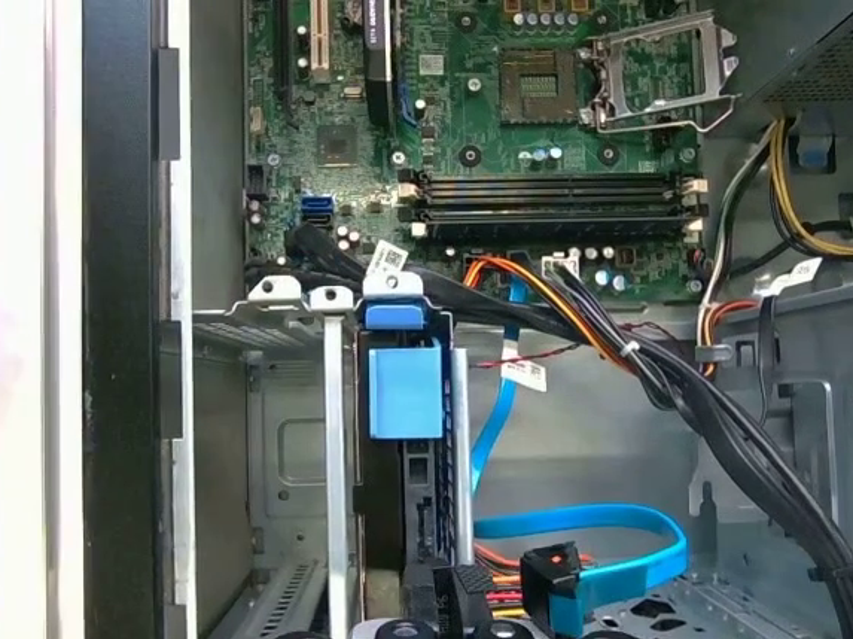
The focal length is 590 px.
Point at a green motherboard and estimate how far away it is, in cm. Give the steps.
Location: (471, 52)
Edge pixels: (247, 151), (697, 151)
Size in pixels = 697 − 247 = 450 px
Physical size ≈ 24.2 cm
Distance = focal length × physical size ÷ size in pixels = 590 × 24.2 ÷ 450 = 31.7 cm
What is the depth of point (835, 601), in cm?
19.4
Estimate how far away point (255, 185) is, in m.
0.30
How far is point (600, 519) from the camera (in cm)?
20.0
